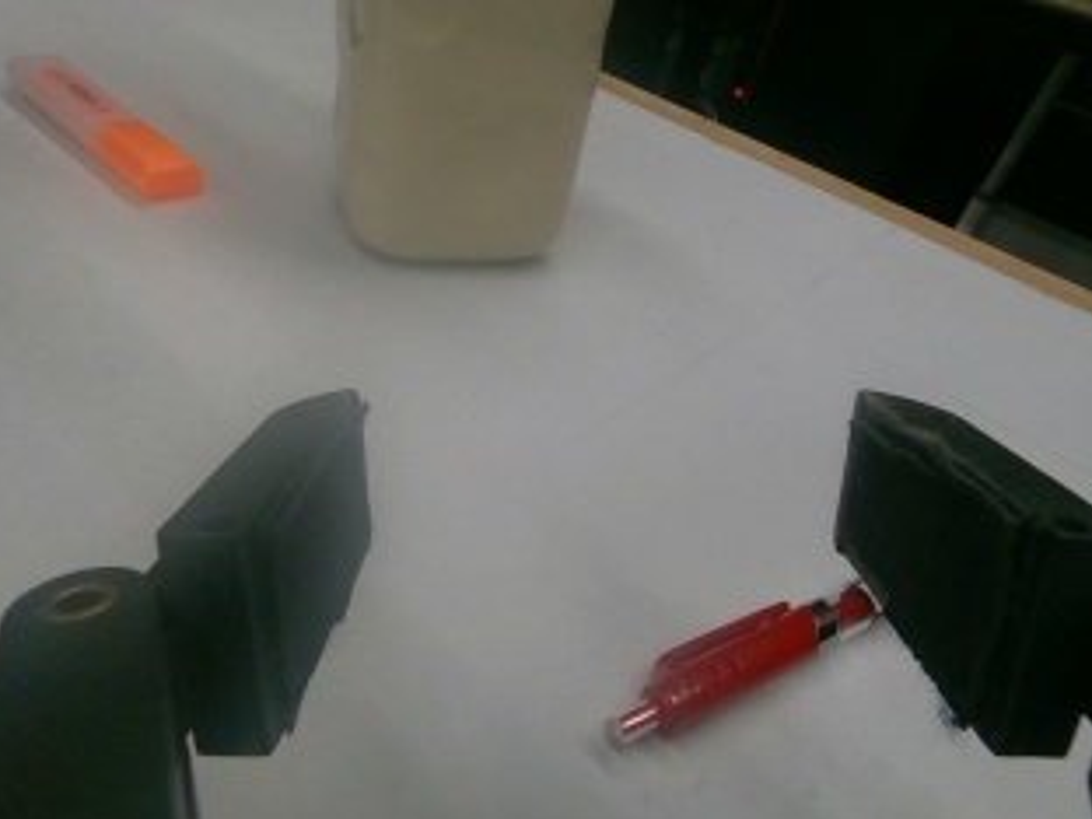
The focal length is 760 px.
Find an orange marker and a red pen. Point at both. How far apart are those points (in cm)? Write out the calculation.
Orange marker: at (127, 145), depth ≈ 28.2 cm
Red pen: at (729, 659), depth ≈ 16.1 cm
Difference across the image ≈ 24.8 cm
Depth difference = 28.2 − 16.1 = 12.1 cm
Distance = √(difference across the image² + depth difference²) = √(24.8² + 12.1²) = 27.6 cm
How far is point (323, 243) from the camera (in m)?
0.281
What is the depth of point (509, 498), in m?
0.199
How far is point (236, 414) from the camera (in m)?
0.203
